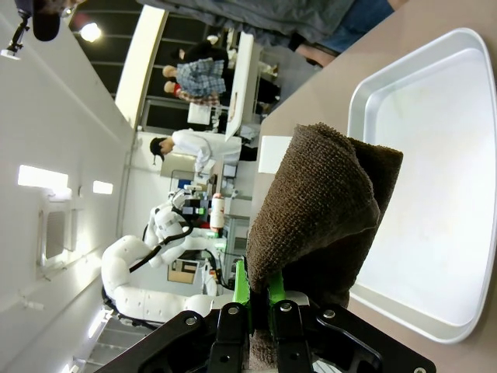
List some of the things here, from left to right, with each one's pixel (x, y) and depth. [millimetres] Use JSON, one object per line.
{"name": "white paper", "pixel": [273, 148], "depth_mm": 784}
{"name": "white tray", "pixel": [429, 265], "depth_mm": 290}

